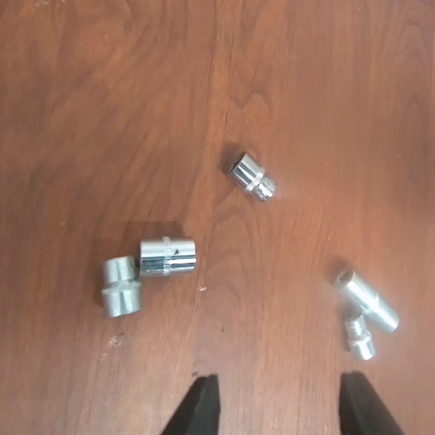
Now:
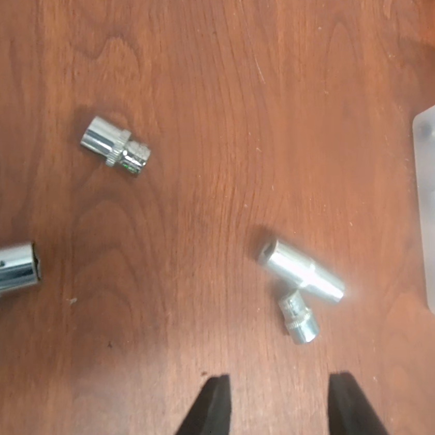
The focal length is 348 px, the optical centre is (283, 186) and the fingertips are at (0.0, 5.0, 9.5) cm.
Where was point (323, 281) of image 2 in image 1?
[383, 311]
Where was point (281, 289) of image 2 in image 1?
[348, 311]
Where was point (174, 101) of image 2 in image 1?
[290, 147]
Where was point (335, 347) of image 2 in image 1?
[381, 369]
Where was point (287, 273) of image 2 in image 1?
[357, 299]
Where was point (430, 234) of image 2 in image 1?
out of view
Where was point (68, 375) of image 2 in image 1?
[192, 346]
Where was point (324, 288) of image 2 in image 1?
[384, 317]
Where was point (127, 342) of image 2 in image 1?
[234, 330]
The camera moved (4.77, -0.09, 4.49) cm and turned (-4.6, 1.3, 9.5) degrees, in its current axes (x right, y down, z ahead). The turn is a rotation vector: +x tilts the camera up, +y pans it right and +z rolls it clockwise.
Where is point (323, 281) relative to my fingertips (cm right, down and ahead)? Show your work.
Same point in image 1: (383, 311)
Lens distortion: small
With the camera's turn undone = (383, 311) rotated by (4.6, -1.3, -9.5) degrees = (389, 263)
Shift in x = 389 - 323 = 66 px
Pixels from centre = 389 - 283 = 106 px
Depth = (focal length * move right - pixels from centre * move ahead) / shift = (348 * 4.77 - 106 * 4.49) / 66 = (1659.96 - 475.94) / 66 = 1184.02 / 66 = 17.9 cm
Right of the camera ≈ 2.1 cm
Down from the camera ≈ 4.6 cm
From the fingertips = (right, down, depth) - fingertips = (2.1, 4.6, 17.9) - (0.0, 5.0, 9.5) = (2.1, -0.4, 8.4) cm
Between the fingers? no
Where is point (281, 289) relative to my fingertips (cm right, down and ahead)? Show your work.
Same point in image 1: (348, 311)
Lens distortion: small
With the camera's turn undone = (348, 311) rotated by (4.6, -1.3, -9.5) degrees = (355, 269)
Shift in x = 355 - 281 = 74 px
Pixels from centre = 355 - 283 = 72 px
Depth = (focal length * move right - pixels from centre * move ahead) / shift = (348 * 4.77 - 72 * 4.49) / 74 = (1659.96 - 323.28) / 74 = 1336.68 / 74 = 18.1 cm
Right of the camera ≈ -0.1 cm
Down from the camera ≈ 5.0 cm
From the fingertips = (right, down, depth) - fingertips = (-0.1, 5.0, 18.1) - (0.0, 5.0, 9.5) = (-0.1, 0.0, 8.6) cm
Between the fingers? no
